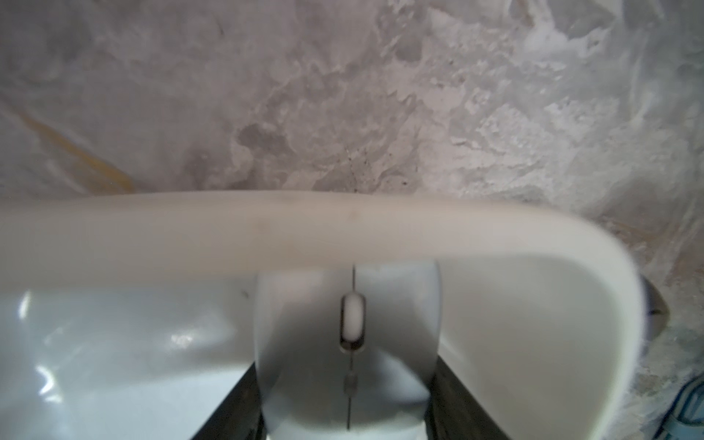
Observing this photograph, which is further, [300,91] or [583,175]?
[583,175]

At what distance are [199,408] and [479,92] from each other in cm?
15.6

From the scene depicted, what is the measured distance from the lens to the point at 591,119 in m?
0.114

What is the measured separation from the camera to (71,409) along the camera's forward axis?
8.0 centimetres

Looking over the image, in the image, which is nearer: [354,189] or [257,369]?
[257,369]

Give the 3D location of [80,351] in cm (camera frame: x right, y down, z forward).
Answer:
(-8.1, 3.6, 7.5)

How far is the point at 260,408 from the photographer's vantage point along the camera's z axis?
7.7 centimetres

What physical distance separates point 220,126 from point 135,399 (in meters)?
0.093

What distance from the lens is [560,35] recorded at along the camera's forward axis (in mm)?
96

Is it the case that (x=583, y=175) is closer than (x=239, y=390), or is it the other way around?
(x=239, y=390)

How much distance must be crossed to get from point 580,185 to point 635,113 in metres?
0.040

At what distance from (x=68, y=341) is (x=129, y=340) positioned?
0.015 metres

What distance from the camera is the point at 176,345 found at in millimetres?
84

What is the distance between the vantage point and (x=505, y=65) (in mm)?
93

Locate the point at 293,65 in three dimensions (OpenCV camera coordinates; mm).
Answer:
(-15, -44, 72)

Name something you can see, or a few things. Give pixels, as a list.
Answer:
- mouse (396,312)

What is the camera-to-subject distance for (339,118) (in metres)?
0.081

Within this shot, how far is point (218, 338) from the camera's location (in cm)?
8.8
